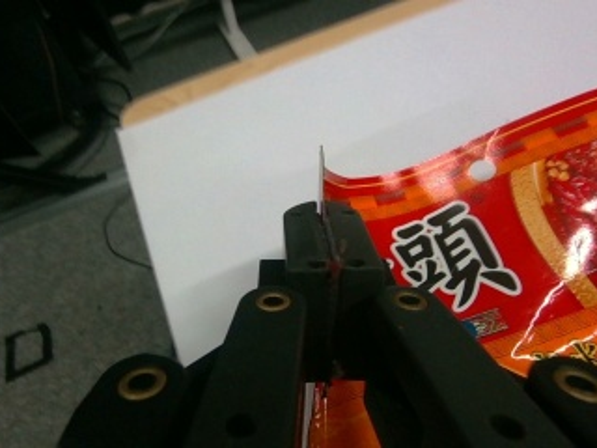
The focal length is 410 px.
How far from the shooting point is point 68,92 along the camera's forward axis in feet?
3.811

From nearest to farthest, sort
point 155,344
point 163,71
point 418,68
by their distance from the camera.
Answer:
point 418,68 < point 155,344 < point 163,71

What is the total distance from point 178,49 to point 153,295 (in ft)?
3.581

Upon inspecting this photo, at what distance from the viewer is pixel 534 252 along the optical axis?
0.153 m

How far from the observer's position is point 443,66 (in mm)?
271

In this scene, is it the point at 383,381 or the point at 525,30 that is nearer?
the point at 383,381

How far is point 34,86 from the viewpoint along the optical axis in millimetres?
1056

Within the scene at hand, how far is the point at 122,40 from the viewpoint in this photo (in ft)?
5.456

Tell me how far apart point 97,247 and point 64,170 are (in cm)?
35.2

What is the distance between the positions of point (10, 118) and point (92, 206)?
292mm

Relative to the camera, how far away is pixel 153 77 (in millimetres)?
1480

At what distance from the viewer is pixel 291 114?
25.9cm

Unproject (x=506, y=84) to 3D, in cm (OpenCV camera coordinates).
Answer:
(12.7, -8.5, 25.2)

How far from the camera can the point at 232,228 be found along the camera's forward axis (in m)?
0.208

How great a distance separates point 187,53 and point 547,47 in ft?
4.971

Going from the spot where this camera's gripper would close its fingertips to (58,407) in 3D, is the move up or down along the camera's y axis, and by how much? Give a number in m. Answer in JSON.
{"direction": "down", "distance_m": 0.363}

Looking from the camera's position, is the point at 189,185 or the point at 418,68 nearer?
the point at 189,185

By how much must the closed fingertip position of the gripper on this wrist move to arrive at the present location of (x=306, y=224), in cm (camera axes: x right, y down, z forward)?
(-0.2, -0.8, -1.0)

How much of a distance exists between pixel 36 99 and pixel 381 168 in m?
1.186

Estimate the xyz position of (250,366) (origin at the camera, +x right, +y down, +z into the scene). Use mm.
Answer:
(-7, 20, 57)

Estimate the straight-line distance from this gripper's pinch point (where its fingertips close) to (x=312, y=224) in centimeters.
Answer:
1.2

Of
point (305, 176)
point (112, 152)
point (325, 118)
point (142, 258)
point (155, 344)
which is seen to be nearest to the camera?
point (305, 176)

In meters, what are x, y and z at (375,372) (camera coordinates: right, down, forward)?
(0.015, 0.028, 0.078)

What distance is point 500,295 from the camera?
0.486ft

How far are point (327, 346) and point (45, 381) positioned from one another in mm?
964

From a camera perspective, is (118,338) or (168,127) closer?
(168,127)

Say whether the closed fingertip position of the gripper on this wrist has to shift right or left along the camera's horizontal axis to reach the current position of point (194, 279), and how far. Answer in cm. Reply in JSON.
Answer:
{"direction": "left", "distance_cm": 5.4}
